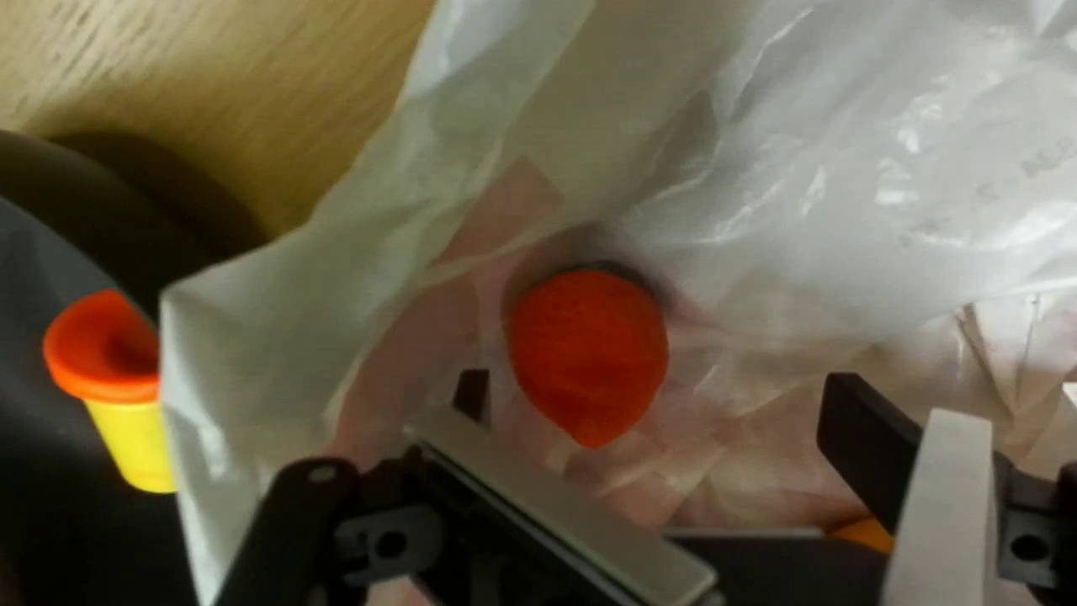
Operator: Can you estimate how wide the red strawberry-shaped fruit actually is? Tell me briefly.
Robot: About 0.045 m, judging by the image.
Operator: what depth is the open white plastic bag at
Tell me briefly.
Robot: 0.149 m from the camera.
